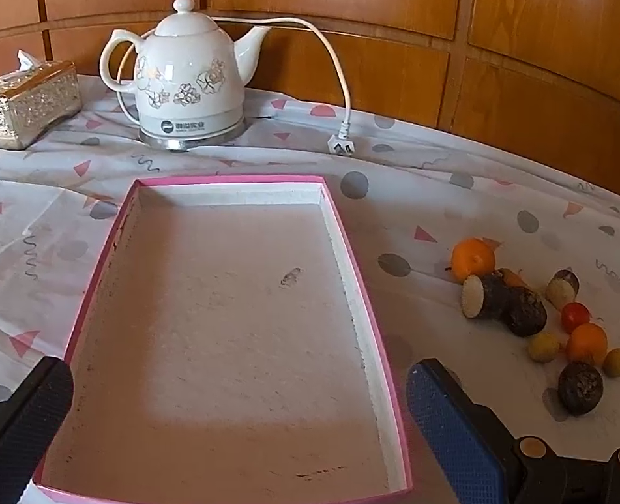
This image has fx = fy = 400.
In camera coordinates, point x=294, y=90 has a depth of 0.58 m.
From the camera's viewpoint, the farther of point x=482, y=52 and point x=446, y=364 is point x=482, y=52.
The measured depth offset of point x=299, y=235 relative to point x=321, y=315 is 0.07 m.
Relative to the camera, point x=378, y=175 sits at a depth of 0.43 m.
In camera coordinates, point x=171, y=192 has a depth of 0.37 m.
